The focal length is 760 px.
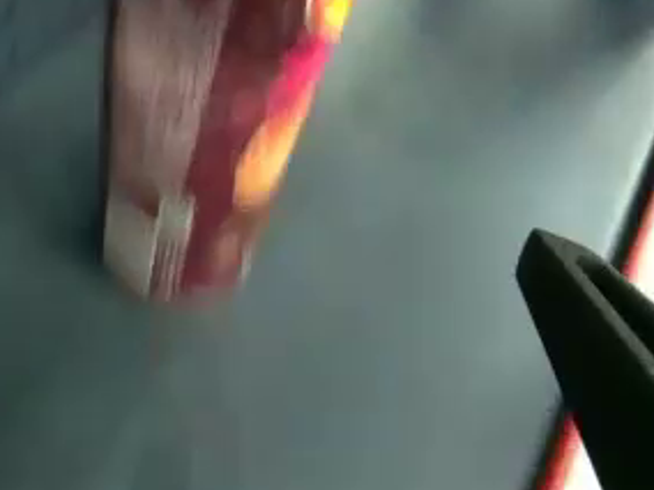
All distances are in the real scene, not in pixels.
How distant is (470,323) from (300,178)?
0.101 meters

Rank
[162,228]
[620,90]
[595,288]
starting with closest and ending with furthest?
[595,288] < [162,228] < [620,90]

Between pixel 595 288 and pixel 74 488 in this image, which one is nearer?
pixel 595 288

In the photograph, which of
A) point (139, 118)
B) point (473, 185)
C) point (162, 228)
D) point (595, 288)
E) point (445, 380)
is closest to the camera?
point (595, 288)

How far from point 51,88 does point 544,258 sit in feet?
0.971

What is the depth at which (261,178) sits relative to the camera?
0.262 m

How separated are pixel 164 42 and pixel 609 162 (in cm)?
27.7

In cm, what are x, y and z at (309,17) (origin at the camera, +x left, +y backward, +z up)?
(0.5, -20.7, 6.0)

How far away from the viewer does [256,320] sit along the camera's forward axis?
0.311 m

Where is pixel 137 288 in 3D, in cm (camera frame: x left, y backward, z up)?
(7.8, -30.3, -1.8)

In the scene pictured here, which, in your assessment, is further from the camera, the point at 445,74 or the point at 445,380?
the point at 445,74

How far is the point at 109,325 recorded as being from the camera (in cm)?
29.2

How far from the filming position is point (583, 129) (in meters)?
0.430

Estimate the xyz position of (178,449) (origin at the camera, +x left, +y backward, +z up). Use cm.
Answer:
(5.4, -26.9, -7.5)

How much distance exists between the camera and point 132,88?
22.7 centimetres

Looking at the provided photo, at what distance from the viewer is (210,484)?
0.870ft

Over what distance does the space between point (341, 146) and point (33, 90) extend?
15.4 centimetres

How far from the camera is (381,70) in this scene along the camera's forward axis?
1.397 ft

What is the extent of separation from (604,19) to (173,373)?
0.355 metres

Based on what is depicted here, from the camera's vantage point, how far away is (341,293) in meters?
0.329

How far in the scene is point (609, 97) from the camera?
1.480 feet

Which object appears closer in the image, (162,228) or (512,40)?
(162,228)

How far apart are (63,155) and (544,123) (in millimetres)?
248
